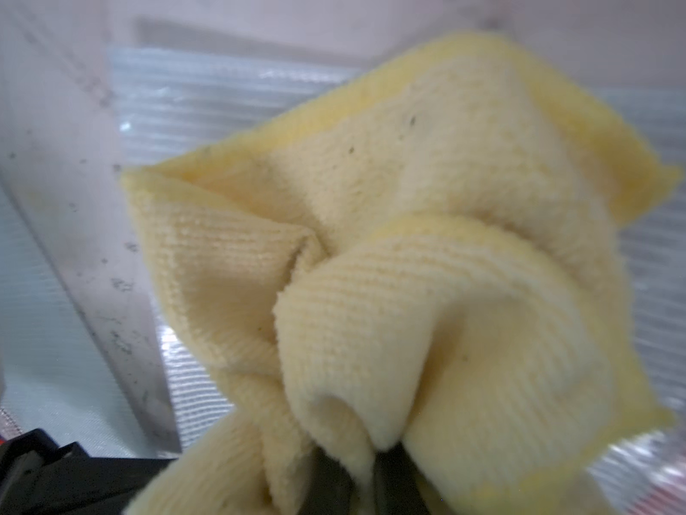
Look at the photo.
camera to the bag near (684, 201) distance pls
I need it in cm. 5.6 cm
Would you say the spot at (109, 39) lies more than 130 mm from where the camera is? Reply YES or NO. NO
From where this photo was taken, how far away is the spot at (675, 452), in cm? 7.5 cm
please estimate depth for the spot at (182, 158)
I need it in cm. 6.9 cm
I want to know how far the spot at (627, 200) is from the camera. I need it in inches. 2.3 in
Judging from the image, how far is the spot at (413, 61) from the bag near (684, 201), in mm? 61 mm
